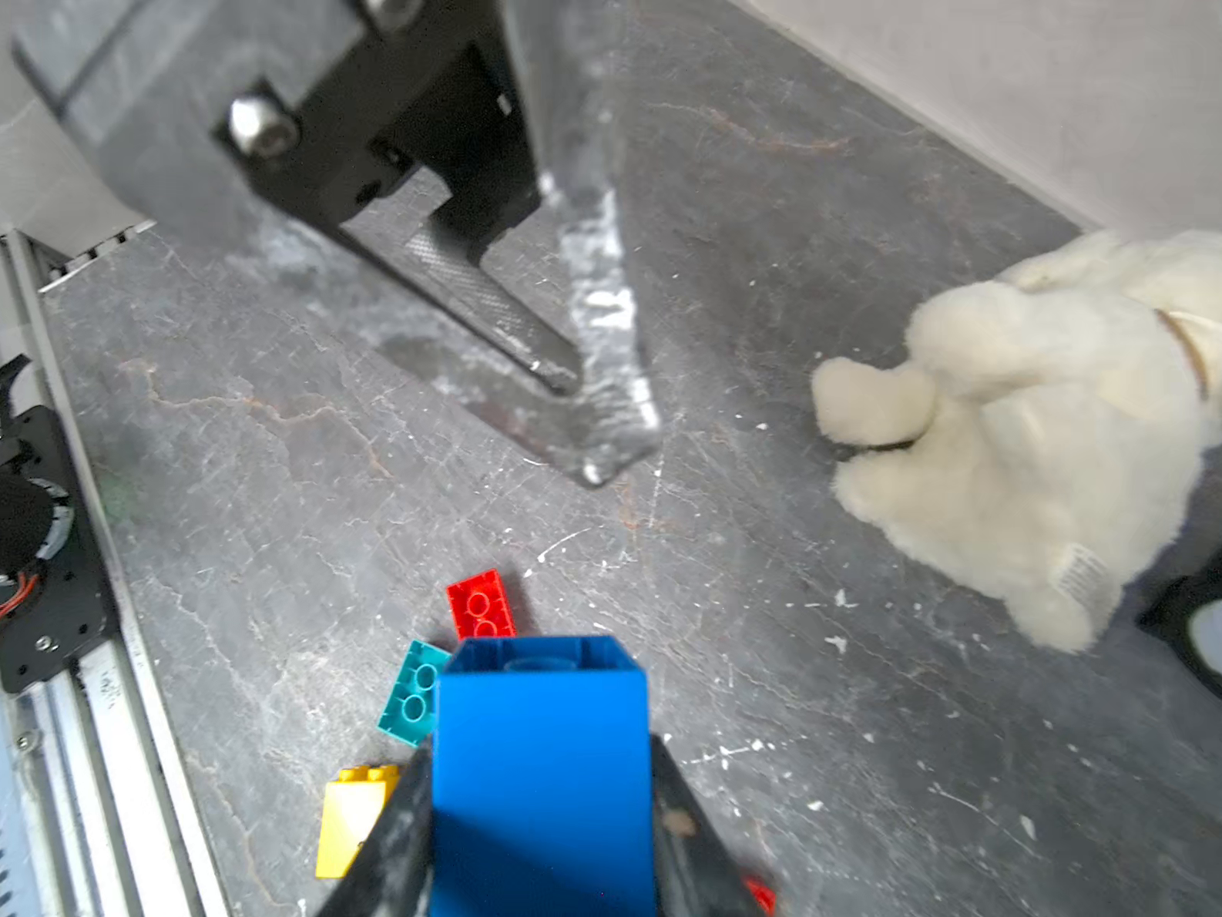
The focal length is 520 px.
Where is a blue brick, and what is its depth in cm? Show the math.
Position in the image: (544, 842)
Edge pixels: (432, 780), (650, 780)
Apparent size = 650 - 432 = 218 px
True size ≈ 3.2 cm
Depth = focal length · true size / apparent size = 520 · 3.2 / 218 = 7.6 cm
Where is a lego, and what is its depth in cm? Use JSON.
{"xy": [405, 720], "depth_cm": 28.4}
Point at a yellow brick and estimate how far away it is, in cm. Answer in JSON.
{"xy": [359, 791], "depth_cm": 26.1}
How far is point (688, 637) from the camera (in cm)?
30.6
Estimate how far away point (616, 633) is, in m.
0.311
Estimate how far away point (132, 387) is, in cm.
41.4
